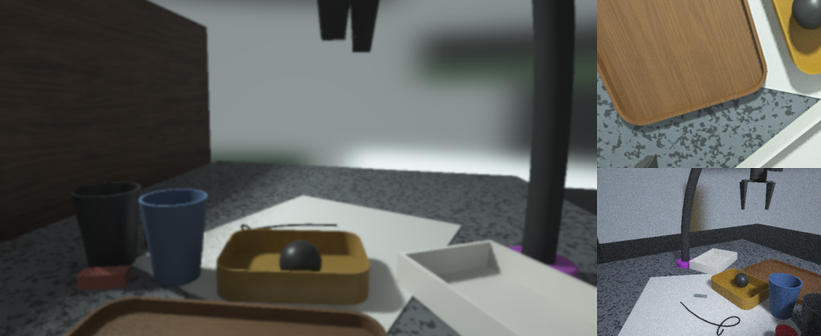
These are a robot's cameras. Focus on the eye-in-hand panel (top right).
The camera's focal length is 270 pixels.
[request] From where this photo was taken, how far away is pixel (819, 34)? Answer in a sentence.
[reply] Pixel (819, 34) is at a depth of 36.2 centimeters.
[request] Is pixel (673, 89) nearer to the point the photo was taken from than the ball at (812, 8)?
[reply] no
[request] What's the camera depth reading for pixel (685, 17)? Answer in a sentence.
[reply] From the lens, pixel (685, 17) is about 38.0 centimeters away.
